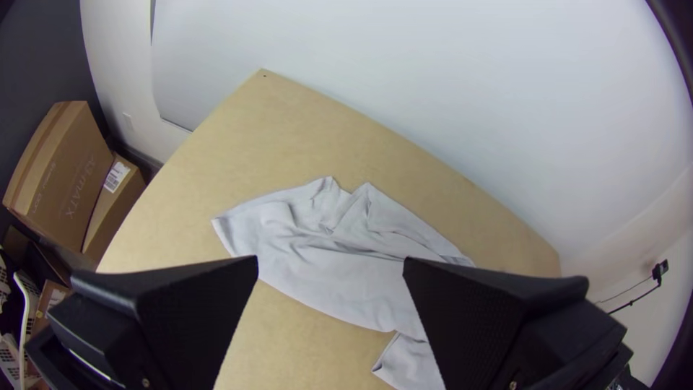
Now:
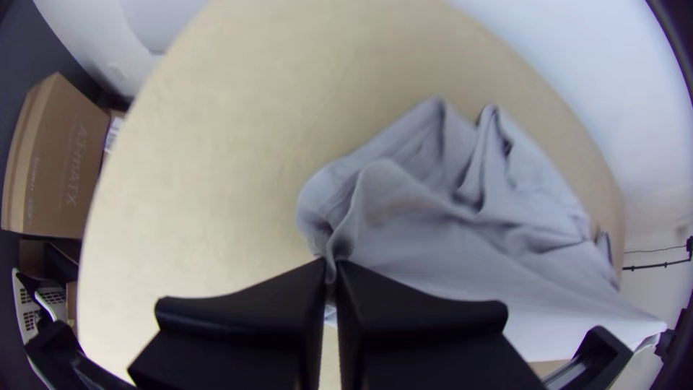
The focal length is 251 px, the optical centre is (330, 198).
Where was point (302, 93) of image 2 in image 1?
[252, 172]
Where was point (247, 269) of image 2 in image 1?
[212, 242]
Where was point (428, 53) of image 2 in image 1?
[330, 155]
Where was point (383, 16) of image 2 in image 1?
[308, 132]
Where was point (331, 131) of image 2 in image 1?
[263, 191]
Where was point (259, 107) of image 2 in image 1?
[232, 175]
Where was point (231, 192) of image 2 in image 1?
[212, 209]
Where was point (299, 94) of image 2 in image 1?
[251, 173]
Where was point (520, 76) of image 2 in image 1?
[410, 166]
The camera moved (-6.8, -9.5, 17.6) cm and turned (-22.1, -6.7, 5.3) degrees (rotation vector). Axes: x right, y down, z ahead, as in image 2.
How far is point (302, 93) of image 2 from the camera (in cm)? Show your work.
Same point in image 1: (252, 172)
Lens distortion: too large to triangulate
Estimated depth ≈ 17.6 cm
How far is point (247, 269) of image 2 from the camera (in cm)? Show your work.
Same point in image 1: (212, 242)
Lens distortion: too large to triangulate
Estimated depth ≈ 14.7 cm
